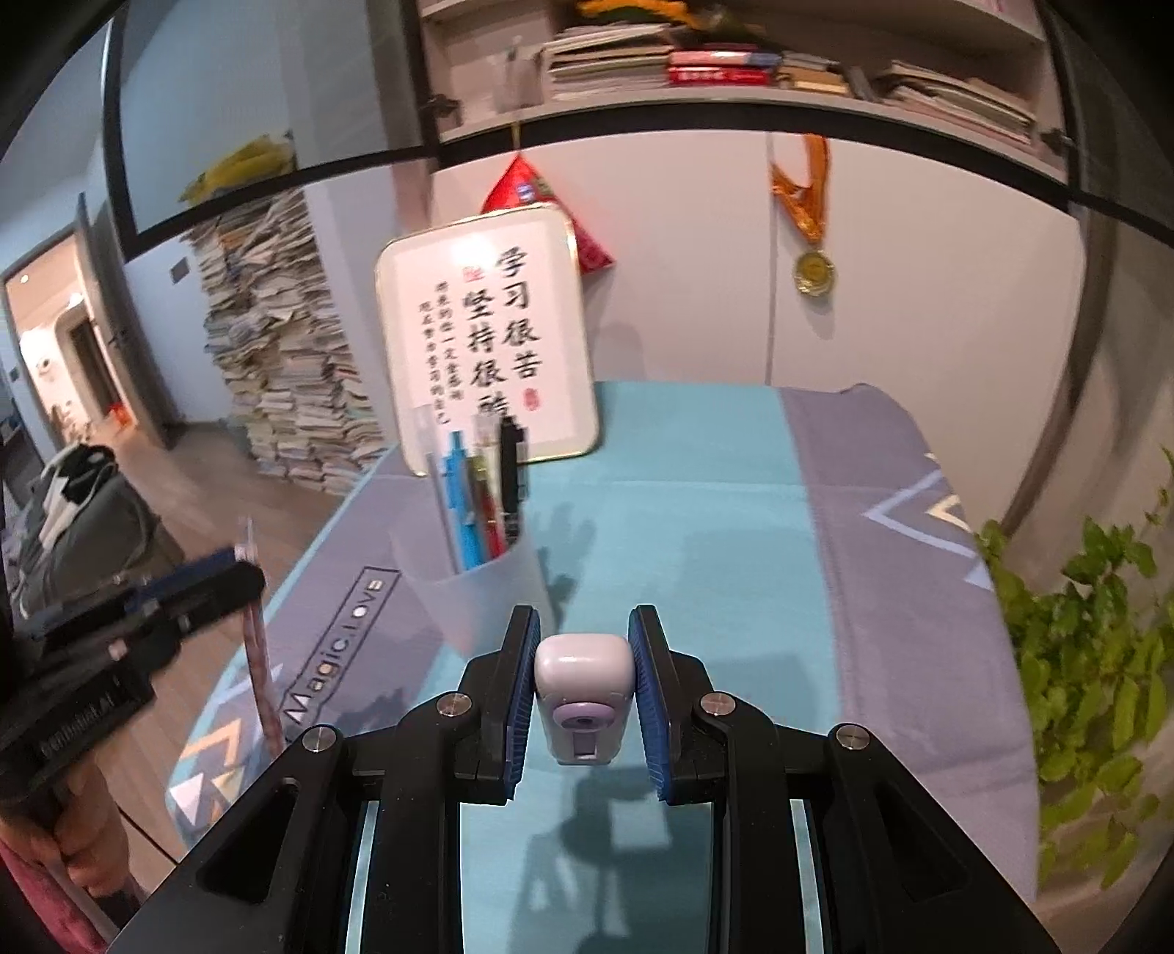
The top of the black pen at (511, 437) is 14 cm above the table.
